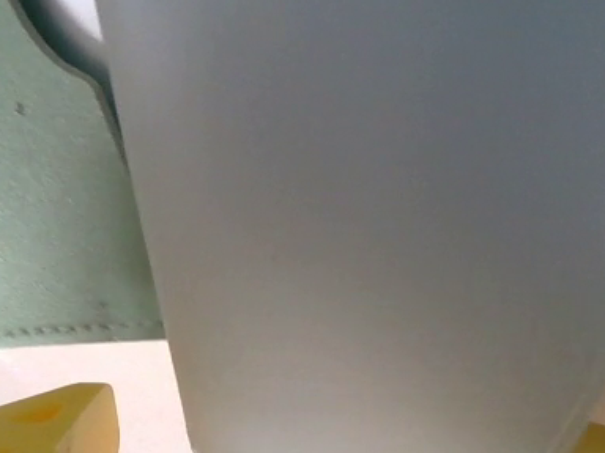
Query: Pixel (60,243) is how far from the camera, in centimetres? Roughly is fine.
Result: around 9 cm
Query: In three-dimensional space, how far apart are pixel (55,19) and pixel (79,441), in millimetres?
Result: around 53 mm
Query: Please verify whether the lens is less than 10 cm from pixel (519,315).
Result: yes
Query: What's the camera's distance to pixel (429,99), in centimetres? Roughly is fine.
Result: around 5 cm
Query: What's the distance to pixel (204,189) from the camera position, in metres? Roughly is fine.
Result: around 0.06 m
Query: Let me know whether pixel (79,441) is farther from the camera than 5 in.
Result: no
